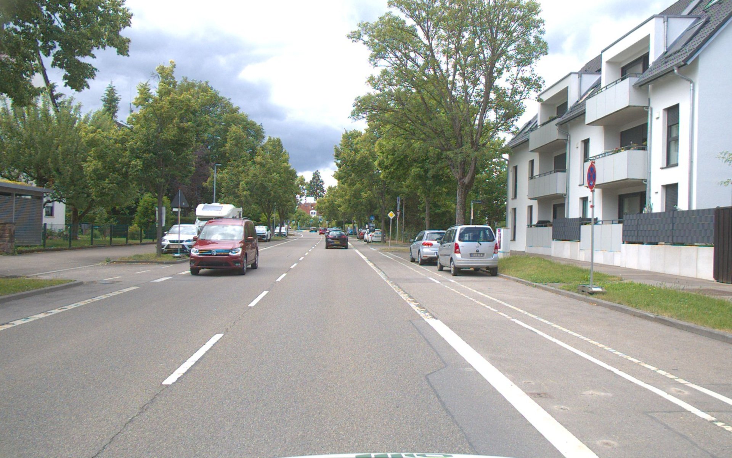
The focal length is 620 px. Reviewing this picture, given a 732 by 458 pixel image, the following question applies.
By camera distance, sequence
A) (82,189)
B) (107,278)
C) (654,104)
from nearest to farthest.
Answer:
(107,278)
(654,104)
(82,189)

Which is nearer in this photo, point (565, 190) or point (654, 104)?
point (654, 104)

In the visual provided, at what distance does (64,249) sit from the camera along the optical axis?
28.7 metres

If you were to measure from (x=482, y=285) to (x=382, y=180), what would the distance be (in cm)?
3930

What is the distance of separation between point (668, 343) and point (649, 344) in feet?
1.13

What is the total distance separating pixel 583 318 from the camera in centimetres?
1105

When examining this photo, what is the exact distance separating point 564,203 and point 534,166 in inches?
146

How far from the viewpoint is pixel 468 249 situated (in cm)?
2080

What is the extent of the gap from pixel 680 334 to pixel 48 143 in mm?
29594

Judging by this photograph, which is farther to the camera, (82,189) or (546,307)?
(82,189)

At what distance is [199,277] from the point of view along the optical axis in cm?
1920

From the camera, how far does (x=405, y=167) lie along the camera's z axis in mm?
41884

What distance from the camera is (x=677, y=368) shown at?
7013 mm

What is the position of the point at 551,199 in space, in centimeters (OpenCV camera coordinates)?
(1118, -151, 3833)

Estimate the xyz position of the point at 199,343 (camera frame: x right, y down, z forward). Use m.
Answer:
(-2.35, 1.53, 8.36)

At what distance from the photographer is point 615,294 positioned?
13.3 metres

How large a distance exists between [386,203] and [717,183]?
48068 millimetres

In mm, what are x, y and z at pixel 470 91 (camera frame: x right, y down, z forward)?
(5791, -7487, 36275)

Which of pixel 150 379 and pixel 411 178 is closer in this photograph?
pixel 150 379

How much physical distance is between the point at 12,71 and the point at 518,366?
14.0 m

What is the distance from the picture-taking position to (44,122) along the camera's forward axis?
30458mm

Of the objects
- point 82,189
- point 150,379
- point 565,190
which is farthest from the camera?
point 565,190

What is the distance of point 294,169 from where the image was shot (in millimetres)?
72415
